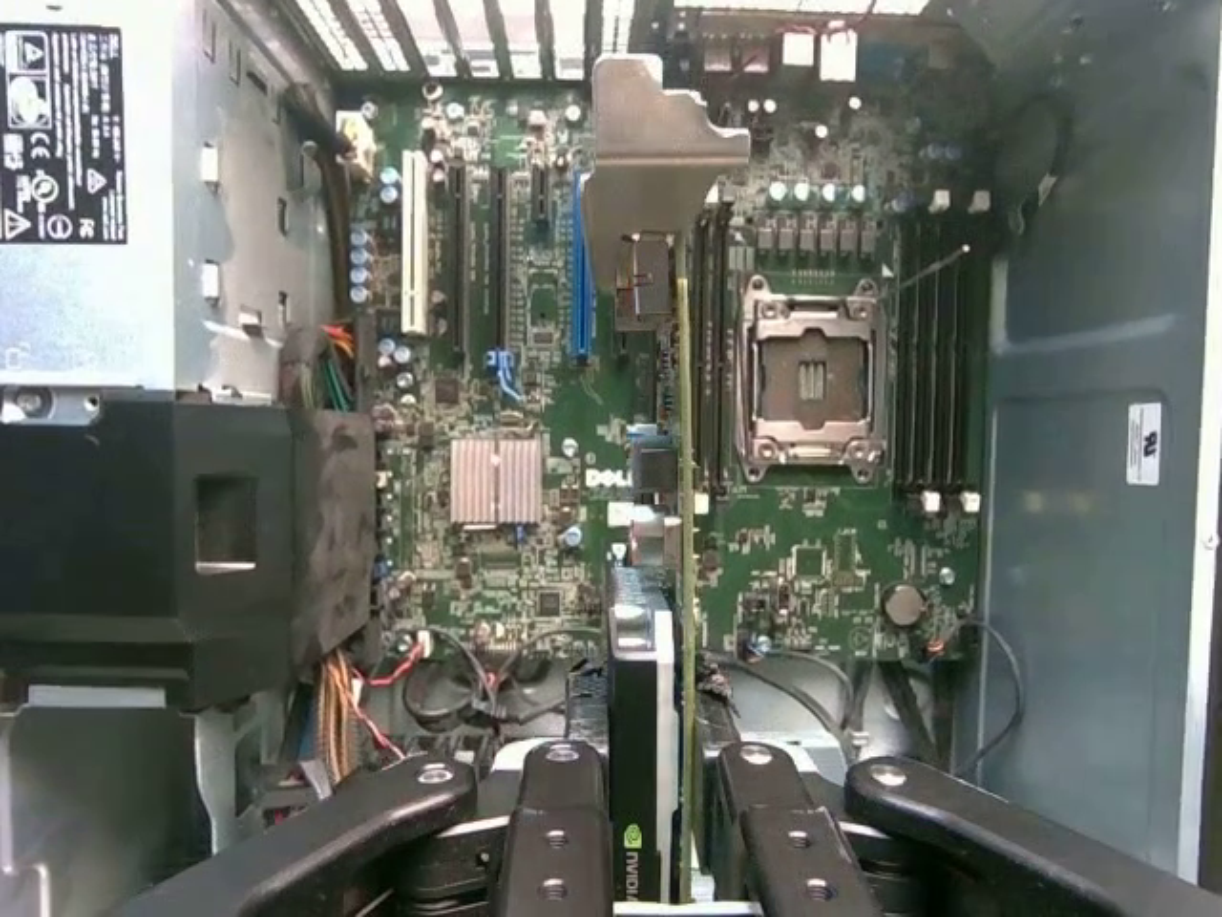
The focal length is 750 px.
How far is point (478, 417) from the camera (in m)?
0.375
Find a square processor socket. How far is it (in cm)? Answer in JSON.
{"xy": [812, 352], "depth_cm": 37.7}
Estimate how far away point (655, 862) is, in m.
0.120
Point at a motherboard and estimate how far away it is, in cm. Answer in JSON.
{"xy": [524, 386], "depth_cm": 37.5}
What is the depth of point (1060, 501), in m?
0.324
